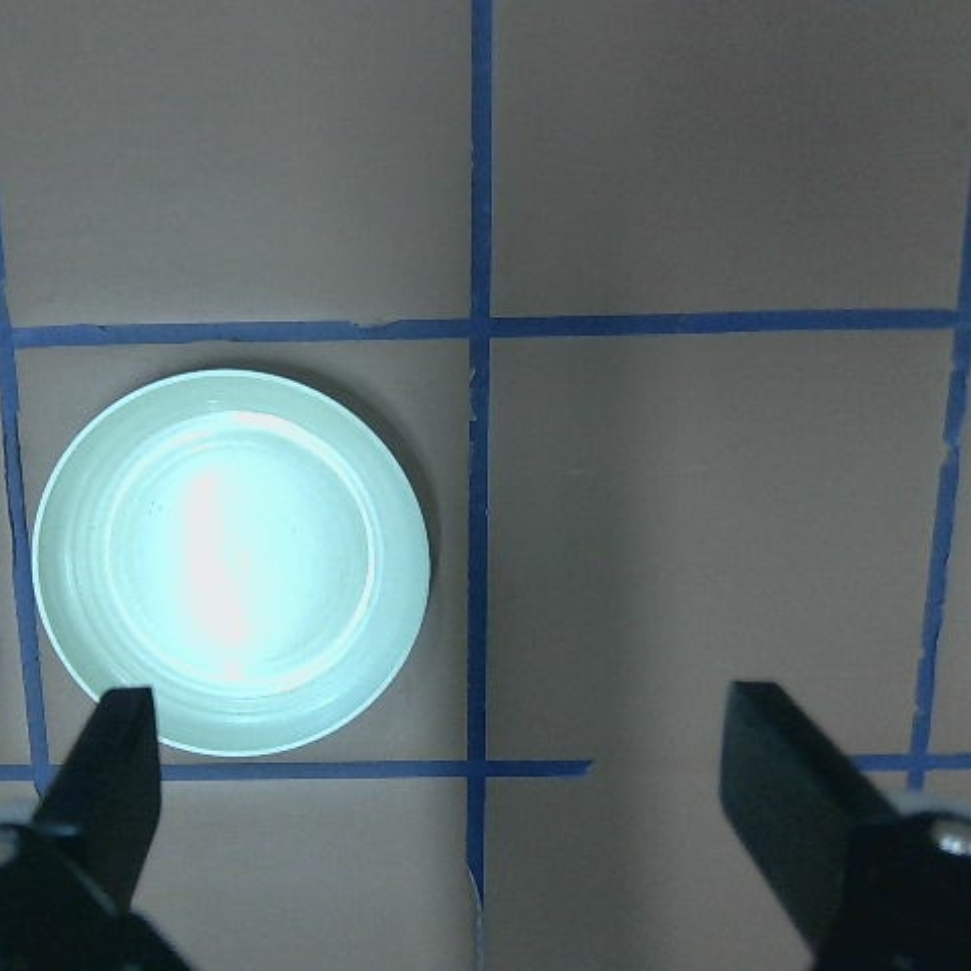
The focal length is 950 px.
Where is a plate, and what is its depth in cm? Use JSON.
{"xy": [229, 555], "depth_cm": 48.5}
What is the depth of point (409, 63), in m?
0.443
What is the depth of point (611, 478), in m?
0.481
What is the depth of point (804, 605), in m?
0.494
